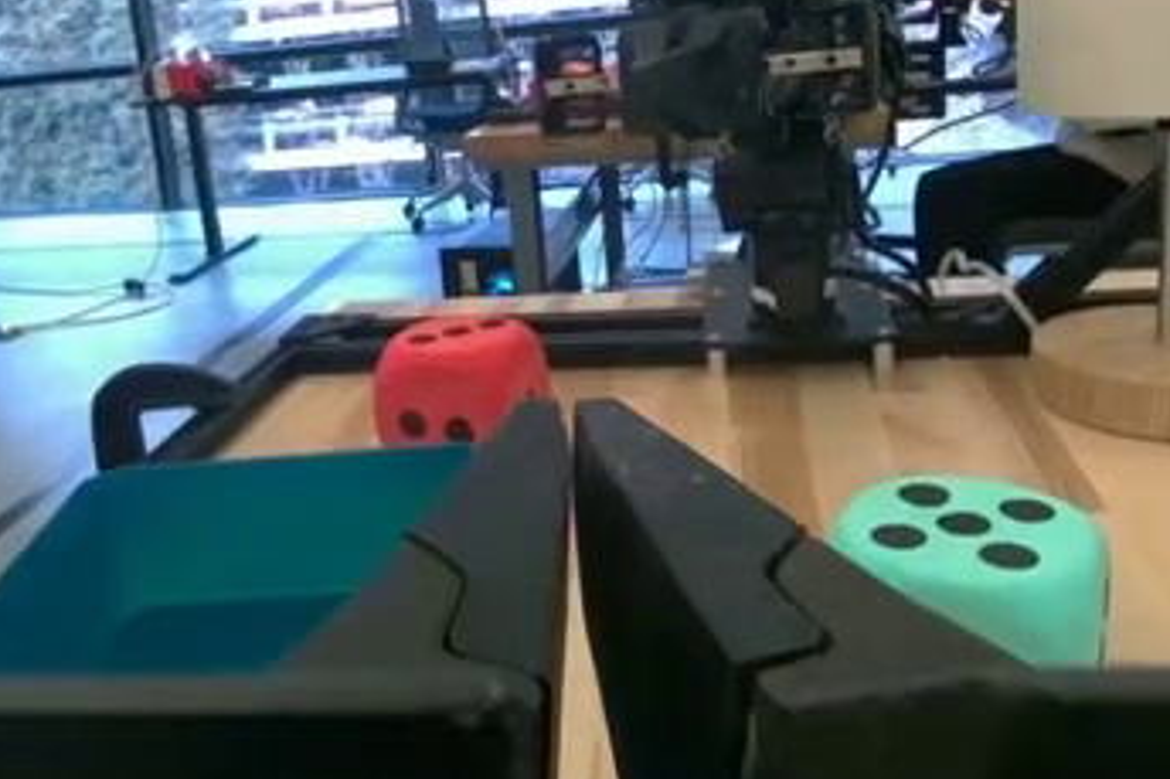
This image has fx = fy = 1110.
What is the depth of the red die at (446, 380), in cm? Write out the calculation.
Actual span ≈ 10.0 cm
Opposite edges: (375, 380), (549, 380)
Span in pixels = 549 − 375 = 174 px
Depth = focal length × actual span ÷ span in pixels = 1110 × 10.0 ÷ 174 = 63.8 cm
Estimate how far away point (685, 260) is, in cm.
319.8
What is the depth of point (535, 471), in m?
0.09
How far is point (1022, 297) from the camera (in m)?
0.71
